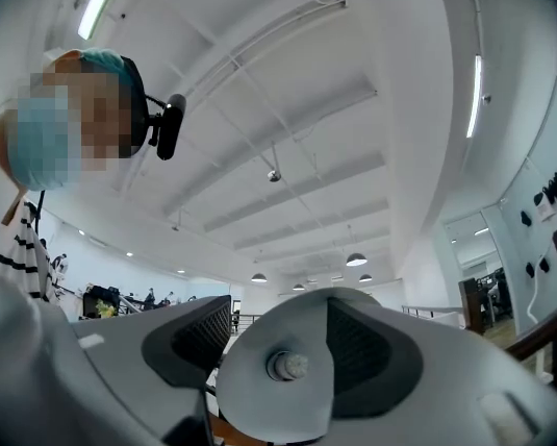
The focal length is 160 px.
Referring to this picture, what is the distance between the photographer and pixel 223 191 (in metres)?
3.841

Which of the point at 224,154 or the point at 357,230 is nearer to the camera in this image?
the point at 224,154

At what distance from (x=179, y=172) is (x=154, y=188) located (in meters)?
1.123

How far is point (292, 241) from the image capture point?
567.3cm

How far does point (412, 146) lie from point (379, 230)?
428.2cm

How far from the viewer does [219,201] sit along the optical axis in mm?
4197

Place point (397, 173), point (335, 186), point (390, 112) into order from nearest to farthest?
point (390, 112) → point (397, 173) → point (335, 186)

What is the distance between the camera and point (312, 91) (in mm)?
1904

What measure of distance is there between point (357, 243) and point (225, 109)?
5668 millimetres

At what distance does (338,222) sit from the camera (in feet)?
15.206

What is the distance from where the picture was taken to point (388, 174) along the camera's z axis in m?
3.159

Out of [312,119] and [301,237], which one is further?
[301,237]

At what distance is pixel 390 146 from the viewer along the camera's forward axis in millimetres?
2356

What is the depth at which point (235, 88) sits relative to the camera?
70.66 inches

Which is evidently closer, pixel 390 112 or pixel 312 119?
pixel 390 112

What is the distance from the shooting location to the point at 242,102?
2013 millimetres

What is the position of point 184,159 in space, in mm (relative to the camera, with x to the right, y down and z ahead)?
(-2001, -1348, 2952)

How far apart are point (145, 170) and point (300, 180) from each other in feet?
12.287

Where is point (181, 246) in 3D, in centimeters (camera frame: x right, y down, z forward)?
(-346.8, 84.9, 511.6)

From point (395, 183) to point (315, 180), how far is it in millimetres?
1794

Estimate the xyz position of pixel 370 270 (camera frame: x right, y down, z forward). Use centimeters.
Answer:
(401.6, 208.2, 624.7)

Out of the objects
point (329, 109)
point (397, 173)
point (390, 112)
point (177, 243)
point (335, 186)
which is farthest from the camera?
point (177, 243)

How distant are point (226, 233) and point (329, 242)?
3840mm
